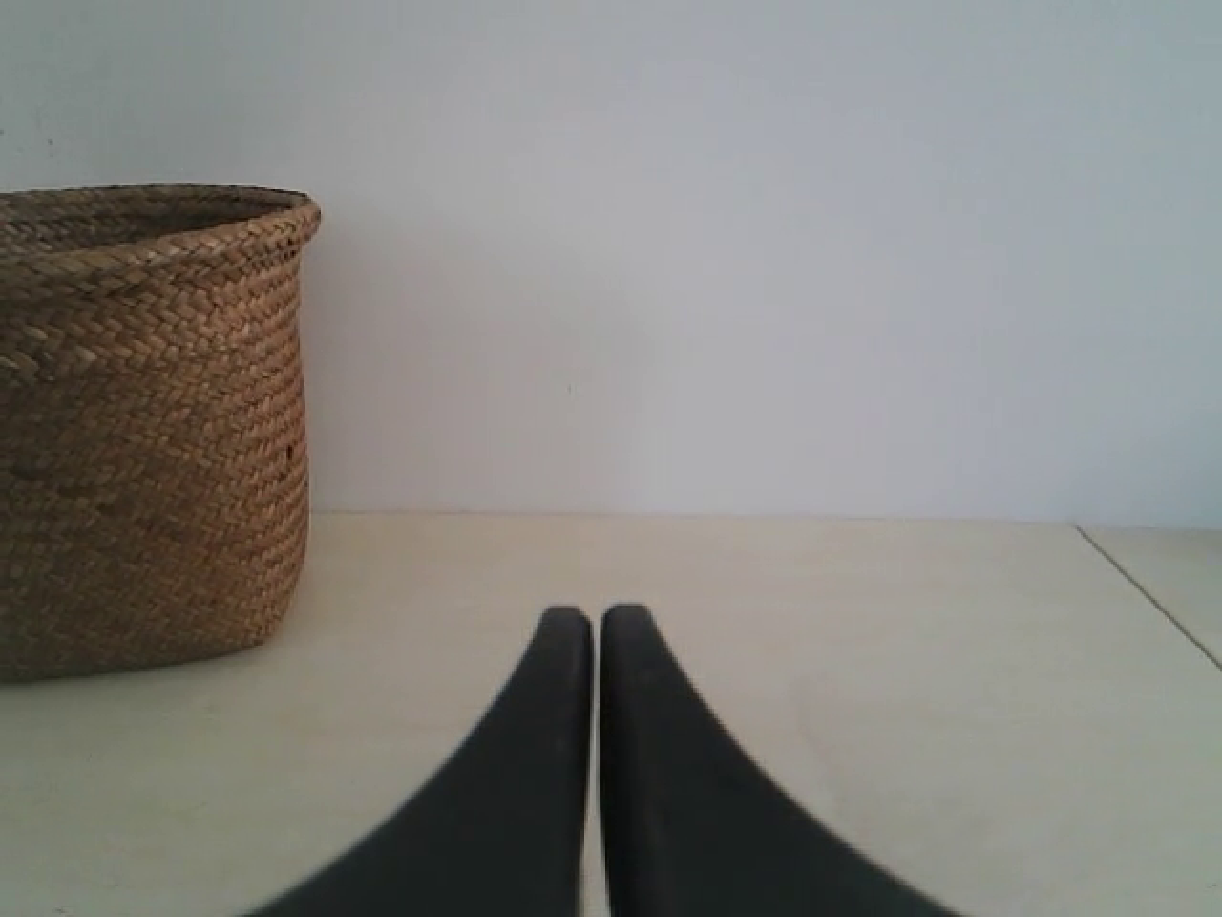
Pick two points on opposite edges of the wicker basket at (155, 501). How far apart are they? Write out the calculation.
Physical span ≈ 29.9 cm
Edges: (160, 186), (160, 663)
Apparent span = 663 - 186 = 477 px
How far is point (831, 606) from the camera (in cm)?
58.9
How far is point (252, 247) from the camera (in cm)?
46.1
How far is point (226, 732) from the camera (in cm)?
47.4
